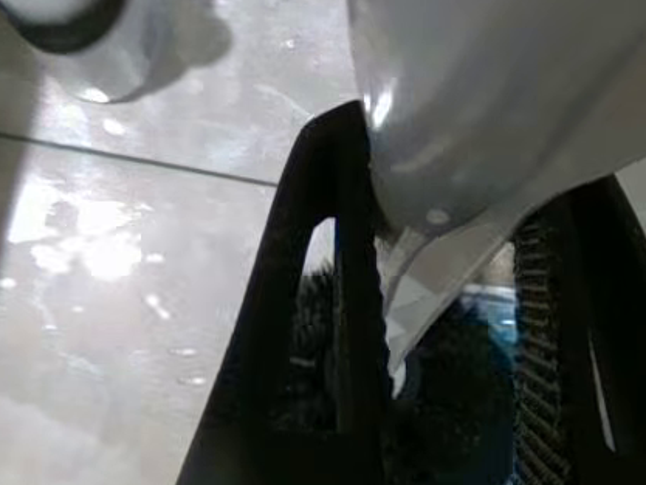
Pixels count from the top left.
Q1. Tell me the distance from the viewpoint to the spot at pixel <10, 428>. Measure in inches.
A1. 21

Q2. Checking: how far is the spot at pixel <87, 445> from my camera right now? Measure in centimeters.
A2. 54

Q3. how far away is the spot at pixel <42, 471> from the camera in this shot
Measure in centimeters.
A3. 54

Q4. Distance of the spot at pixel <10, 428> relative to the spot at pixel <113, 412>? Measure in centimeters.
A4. 5

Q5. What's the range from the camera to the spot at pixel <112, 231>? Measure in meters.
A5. 0.55

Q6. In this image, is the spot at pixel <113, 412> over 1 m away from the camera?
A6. nope

